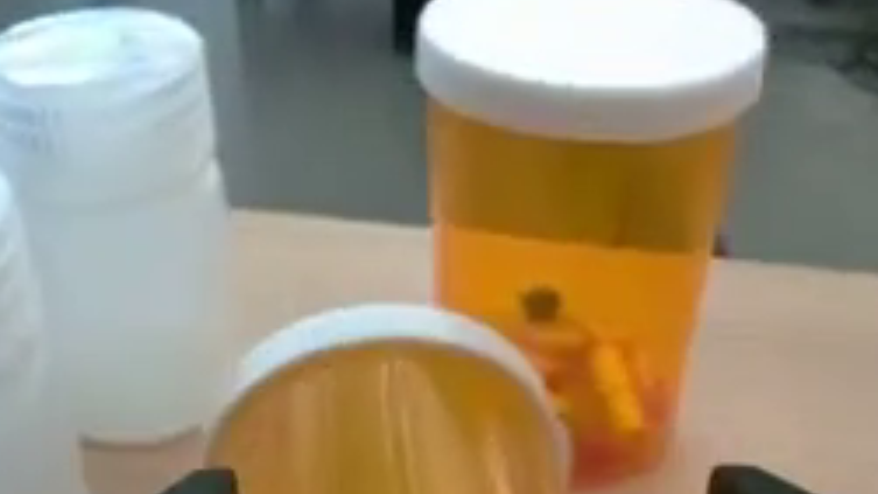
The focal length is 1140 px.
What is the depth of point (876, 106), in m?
2.24
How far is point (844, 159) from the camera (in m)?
2.06
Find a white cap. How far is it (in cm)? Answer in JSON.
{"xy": [564, 50], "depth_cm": 14.0}
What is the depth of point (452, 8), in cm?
15.4
